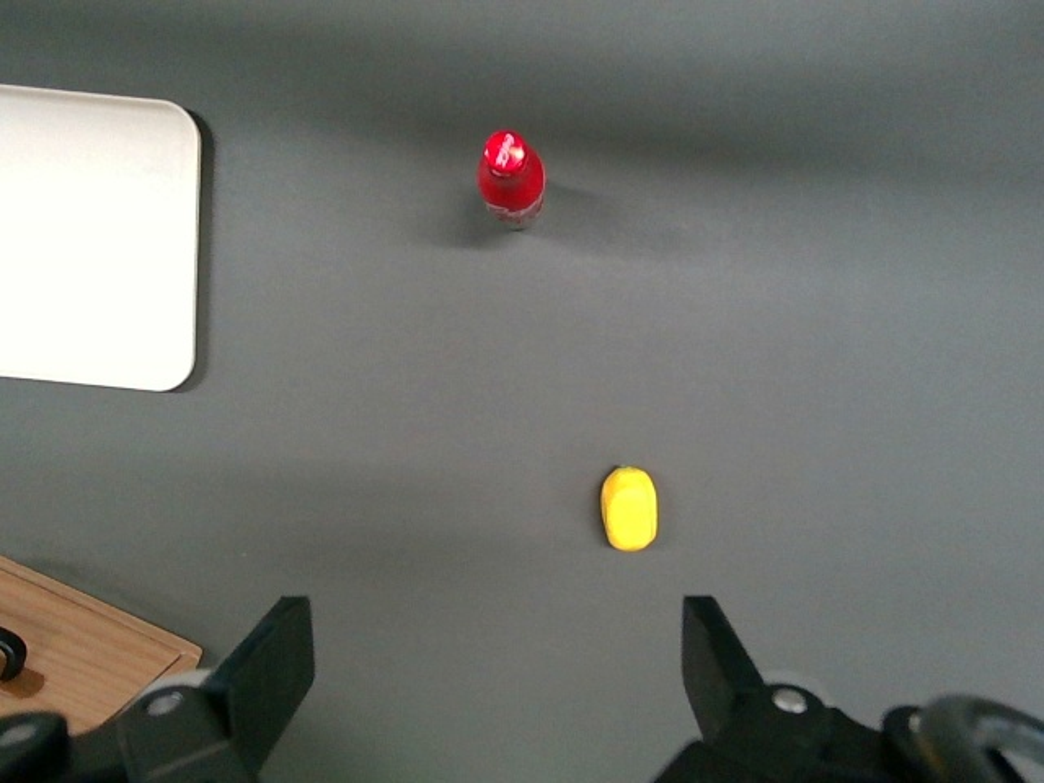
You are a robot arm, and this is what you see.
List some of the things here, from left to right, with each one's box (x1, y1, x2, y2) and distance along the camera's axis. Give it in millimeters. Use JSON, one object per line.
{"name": "white tray", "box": [0, 85, 201, 392], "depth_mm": 578}
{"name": "wooden box", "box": [0, 556, 202, 734], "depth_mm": 554}
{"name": "red bottle", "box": [476, 130, 546, 228], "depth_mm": 419}
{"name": "yellow oval object", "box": [600, 467, 657, 551], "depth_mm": 569}

